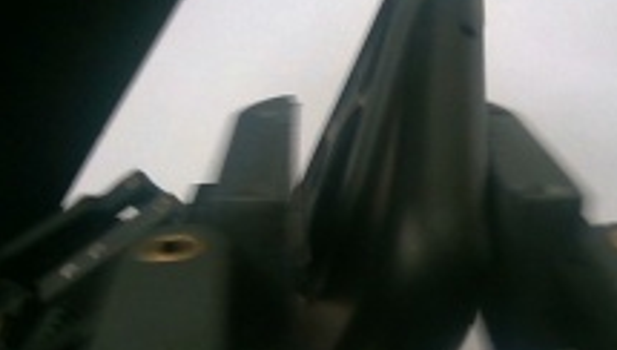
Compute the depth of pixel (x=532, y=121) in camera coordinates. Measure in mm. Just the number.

246

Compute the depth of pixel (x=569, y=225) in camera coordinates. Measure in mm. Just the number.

80

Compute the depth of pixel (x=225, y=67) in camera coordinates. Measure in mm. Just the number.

437

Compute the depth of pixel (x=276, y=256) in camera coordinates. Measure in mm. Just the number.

83

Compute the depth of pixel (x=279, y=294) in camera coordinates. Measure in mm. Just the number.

84

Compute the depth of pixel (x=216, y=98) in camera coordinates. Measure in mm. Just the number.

429

